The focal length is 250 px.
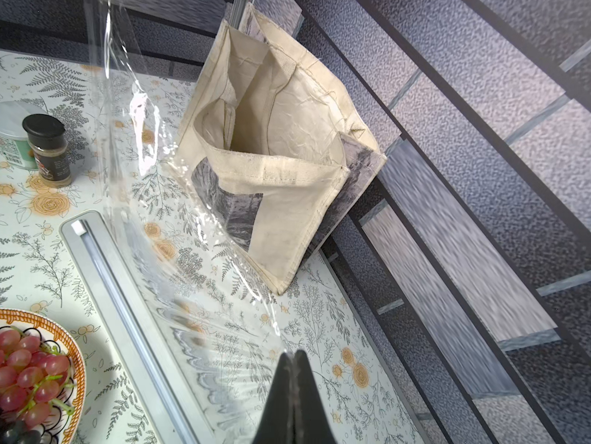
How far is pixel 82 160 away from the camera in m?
0.44

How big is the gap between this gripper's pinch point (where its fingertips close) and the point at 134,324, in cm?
30.2

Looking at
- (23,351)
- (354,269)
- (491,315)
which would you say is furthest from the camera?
(354,269)

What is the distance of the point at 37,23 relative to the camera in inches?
20.57

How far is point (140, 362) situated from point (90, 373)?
60mm

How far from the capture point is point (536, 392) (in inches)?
15.10

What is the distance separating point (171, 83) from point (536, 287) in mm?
867

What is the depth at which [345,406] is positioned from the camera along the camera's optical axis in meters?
0.45

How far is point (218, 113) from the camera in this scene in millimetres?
307

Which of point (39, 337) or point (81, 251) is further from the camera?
point (81, 251)

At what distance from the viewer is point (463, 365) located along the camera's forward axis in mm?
451

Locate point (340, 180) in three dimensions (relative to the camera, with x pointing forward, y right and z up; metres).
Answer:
(0.295, 0.053, 0.046)

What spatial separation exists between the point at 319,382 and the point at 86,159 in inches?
22.30

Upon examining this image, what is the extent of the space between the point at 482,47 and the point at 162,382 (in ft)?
1.95

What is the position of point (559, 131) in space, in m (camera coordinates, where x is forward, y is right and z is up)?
(0.325, 0.337, 0.107)

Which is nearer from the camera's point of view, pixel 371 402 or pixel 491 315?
pixel 491 315

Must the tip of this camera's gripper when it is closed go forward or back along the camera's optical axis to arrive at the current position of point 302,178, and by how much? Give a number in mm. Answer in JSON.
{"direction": "forward", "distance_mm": 199}

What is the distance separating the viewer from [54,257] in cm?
34.7

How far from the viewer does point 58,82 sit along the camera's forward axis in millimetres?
500

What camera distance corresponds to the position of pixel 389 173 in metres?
0.49

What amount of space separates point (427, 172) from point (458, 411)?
41.7cm

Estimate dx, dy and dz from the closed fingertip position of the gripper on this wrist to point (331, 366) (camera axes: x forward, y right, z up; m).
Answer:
(0.378, 0.071, -0.205)

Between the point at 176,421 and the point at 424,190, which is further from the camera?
the point at 424,190

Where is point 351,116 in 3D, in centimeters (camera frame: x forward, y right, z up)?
(38.4, 8.6, 15.1)

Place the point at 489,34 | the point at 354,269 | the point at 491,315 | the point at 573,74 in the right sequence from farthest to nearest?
the point at 354,269, the point at 491,315, the point at 489,34, the point at 573,74

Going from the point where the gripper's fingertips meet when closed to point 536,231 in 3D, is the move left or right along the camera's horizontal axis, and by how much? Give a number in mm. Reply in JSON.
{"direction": "right", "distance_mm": 340}

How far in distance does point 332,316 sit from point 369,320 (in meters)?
0.10
